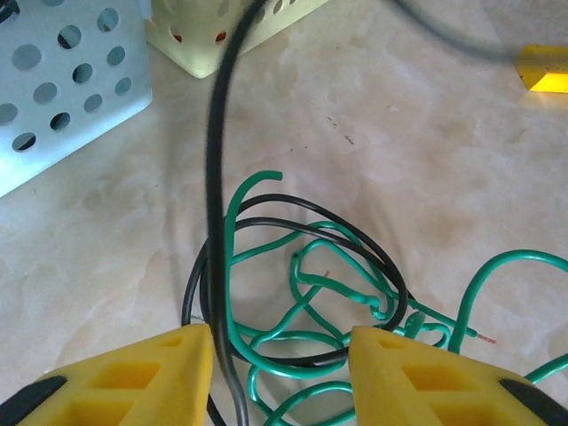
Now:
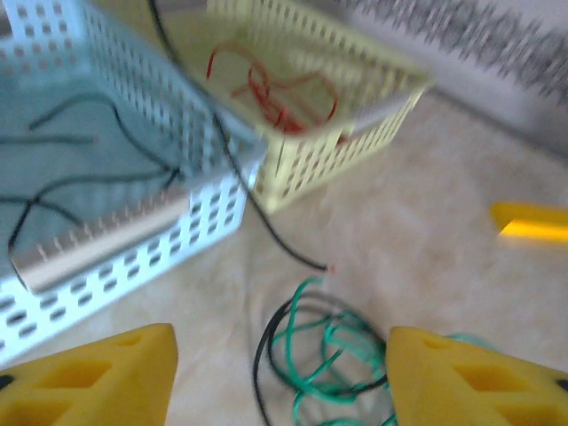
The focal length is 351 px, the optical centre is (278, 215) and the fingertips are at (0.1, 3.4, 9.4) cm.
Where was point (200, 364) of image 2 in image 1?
[95, 326]
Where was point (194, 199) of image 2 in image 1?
out of view
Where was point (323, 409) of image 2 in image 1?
[295, 380]
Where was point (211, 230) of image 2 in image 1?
[92, 102]
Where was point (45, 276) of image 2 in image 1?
out of view
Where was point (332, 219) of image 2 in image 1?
[298, 83]
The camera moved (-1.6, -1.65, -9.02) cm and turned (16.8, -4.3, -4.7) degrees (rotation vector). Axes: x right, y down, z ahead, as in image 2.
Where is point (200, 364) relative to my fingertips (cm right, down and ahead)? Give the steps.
In image 1: (95, 326)
Lens distortion: small
Without the rotation = (95, 326) rotated by (-16.8, 4.3, 4.7) degrees = (91, 430)
Shift in x = 91 - 200 = -109 px
Pixels from centre = 91 - 278 = -187 px
Depth = (focal length × move right - pixels from centre × move ahead) / shift = (351 × (-1.6) - (-187) × (-9.02)) / (-109) = (-561.6 - 1686.74) / (-109) = -2248.34 / (-109) = 20.6 cm
Right of the camera = (x - centre x) × depth / focal length = (200 - 278) × 20.6 / 351 = -4.6 cm
Down from the camera = (y - centre y) × depth / focal length = (364 - 215) × 20.6 / 351 = 8.7 cm
Offset = (right, down, depth) - fingertips = (-4.6, 8.7, 20.6) - (0.1, 3.4, 9.4) = (-4.7, 5.3, 11.2) cm
Is that point where the fingertips would close? no
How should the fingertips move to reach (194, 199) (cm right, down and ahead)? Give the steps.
In image 1: out of view, so can't triangulate
Depth by eye ≈ 18.5 cm
Right of the camera = (x - centre x) × depth / focal length = (194 - 278) × 18.5 / 351 = -4.4 cm
Down from the camera = (y - centre y) × depth / focal length = (199 - 215) × 18.5 / 351 = -0.8 cm
Offset = (right, down, depth) - fingertips = (-4.4, -0.8, 18.5) - (0.1, 3.4, 9.4) = (-4.5, -4.2, 9.1) cm
Is that point where the fingertips would close? no
